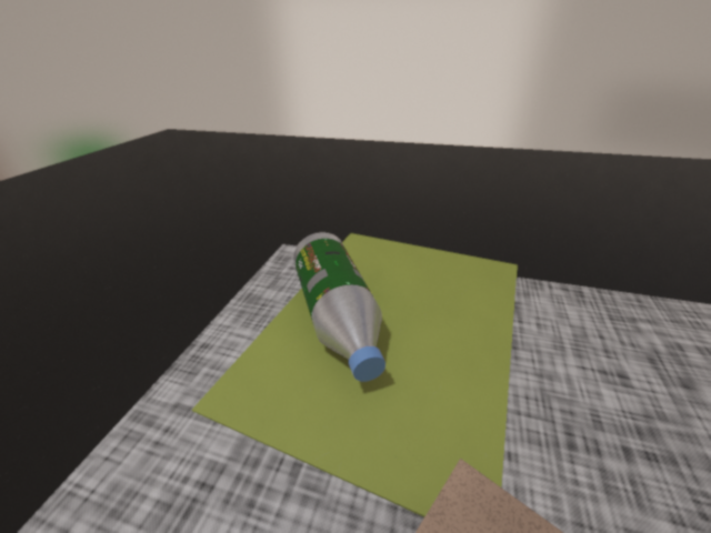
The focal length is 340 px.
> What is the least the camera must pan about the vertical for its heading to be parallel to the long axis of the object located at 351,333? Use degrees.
17
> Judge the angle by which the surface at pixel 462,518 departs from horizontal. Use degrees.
0
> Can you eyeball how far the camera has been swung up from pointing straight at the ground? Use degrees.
56
